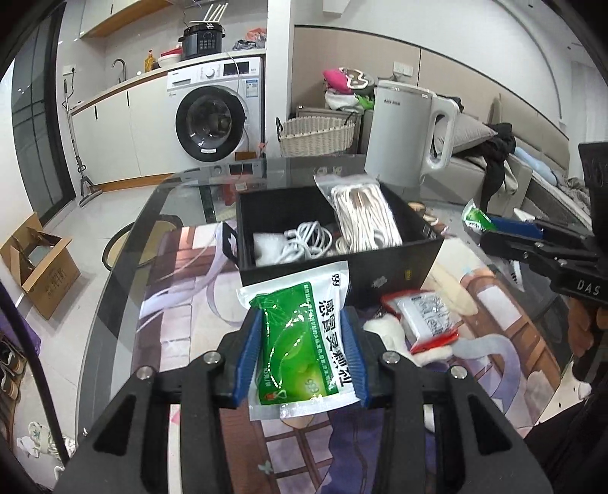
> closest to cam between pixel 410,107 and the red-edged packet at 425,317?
The red-edged packet at 425,317, I think.
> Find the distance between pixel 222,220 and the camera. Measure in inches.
12.9 in, roughly.
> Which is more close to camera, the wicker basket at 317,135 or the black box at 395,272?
The black box is nearer.
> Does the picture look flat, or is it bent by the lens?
Bent, with fisheye-style distortion
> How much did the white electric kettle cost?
I can't tell the kettle's price from this photo.
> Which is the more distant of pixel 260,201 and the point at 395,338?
I'd go with pixel 260,201.
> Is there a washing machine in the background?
Yes, there is a white front-loading one under the counter.
